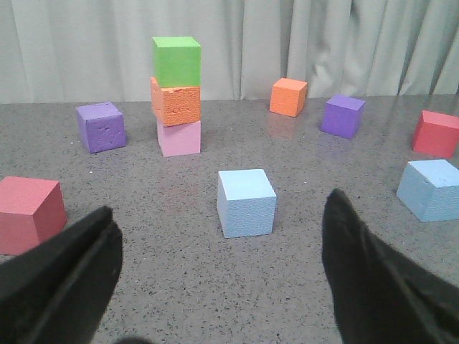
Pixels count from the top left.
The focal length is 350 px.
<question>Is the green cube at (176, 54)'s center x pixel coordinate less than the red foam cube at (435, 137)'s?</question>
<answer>yes</answer>
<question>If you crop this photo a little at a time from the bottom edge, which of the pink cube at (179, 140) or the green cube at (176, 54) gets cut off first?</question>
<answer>the pink cube</answer>
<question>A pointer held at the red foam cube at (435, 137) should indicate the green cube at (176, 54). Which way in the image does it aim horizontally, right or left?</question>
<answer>left</answer>
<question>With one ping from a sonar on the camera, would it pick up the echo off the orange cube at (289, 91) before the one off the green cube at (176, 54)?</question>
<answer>no</answer>
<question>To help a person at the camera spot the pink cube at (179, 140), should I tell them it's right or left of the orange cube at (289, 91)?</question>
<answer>left</answer>
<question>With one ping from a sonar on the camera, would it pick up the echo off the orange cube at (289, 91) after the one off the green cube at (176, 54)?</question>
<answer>yes</answer>
